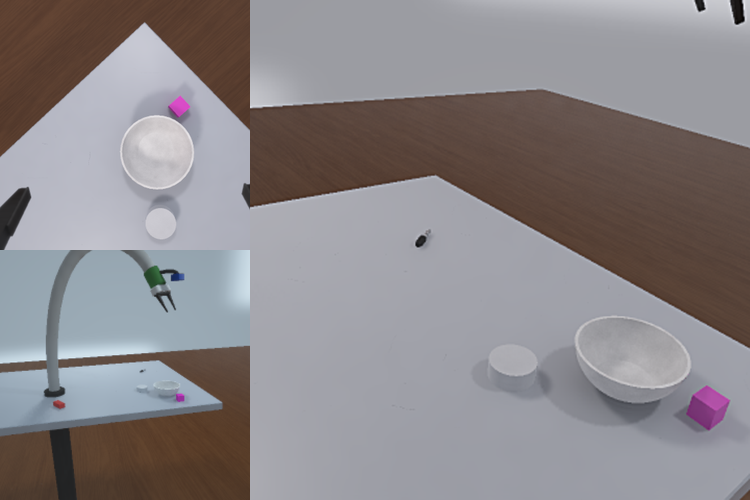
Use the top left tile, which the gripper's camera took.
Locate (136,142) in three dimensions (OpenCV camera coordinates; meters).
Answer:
(0.019, 0.029, 0.436)

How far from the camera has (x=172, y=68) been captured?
442mm

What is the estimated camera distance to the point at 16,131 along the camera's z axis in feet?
4.178

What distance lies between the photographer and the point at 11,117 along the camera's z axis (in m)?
1.277

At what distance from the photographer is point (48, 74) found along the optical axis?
1.267 meters

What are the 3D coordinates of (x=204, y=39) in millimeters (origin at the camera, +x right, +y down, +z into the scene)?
(374, -402, 1203)

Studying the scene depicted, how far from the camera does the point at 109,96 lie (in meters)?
0.451

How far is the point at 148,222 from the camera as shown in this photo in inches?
16.56

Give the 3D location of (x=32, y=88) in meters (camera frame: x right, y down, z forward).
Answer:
(-0.441, -0.174, 1.272)

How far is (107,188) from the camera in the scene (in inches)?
17.62

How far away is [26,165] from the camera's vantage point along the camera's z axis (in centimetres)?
46.1

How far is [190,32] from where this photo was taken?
1209mm
